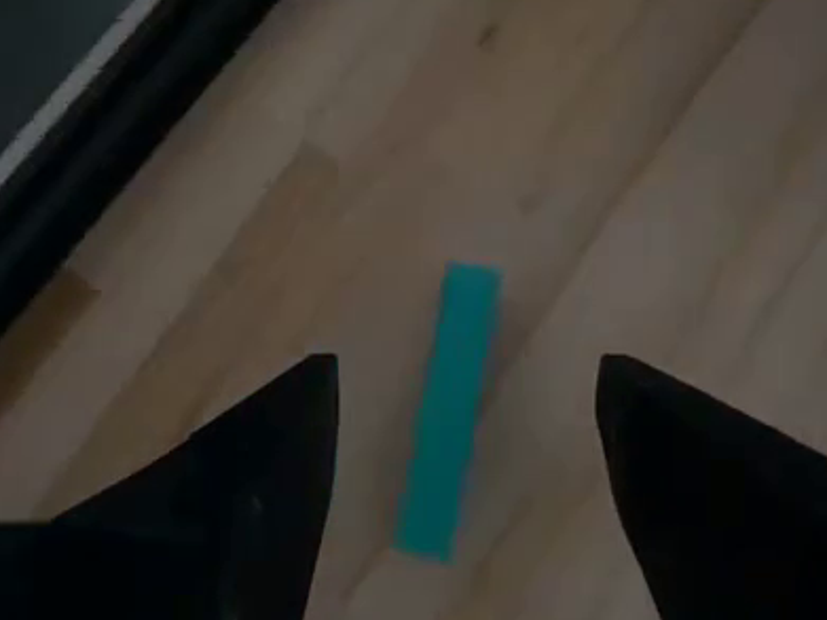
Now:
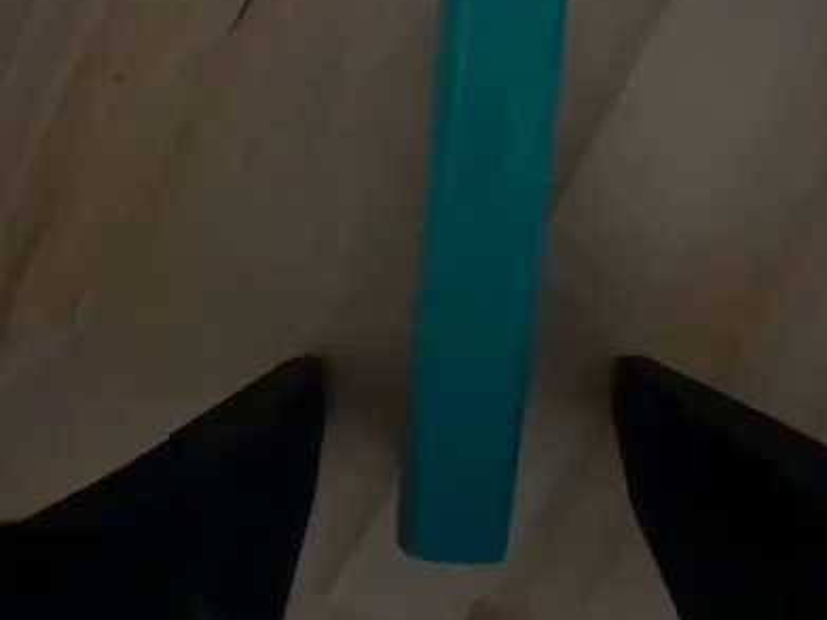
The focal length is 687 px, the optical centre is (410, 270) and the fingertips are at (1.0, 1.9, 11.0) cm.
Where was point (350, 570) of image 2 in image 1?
[360, 590]
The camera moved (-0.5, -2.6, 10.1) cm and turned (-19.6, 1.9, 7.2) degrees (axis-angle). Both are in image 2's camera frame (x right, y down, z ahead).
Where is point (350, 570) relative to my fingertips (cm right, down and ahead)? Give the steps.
In image 1: (360, 590)
Lens distortion: small
Corrected for the turn = (360, 590) rotated by (19.6, -1.9, -7.2) degrees = (365, 340)
Parallax in y = 340 - 570 = -230 px
Pixels from centre = 340 - 270 = 70 px
Depth = (focal length * move down - pixels from centre * move ahead) / parallax = (687 * (-2.6) - 70 * 10.1) / (-230) = (-1786.2 - 707) / (-230) = -2493.2 / (-230) = 10.8 cm
Right of the camera = (x - centre x) * depth / focal length = (350 - 410) * 10.8 / 687 = -0.9 cm
Down from the camera = (y - centre y) * depth / focal length = (570 - 270) * 10.8 / 687 = 4.7 cm
Offset = (right, down, depth) - fingertips = (-0.9, 4.7, 10.8) - (1.0, 1.9, 11.0) = (-1.9, 2.8, -0.2) cm
Between the fingers? no
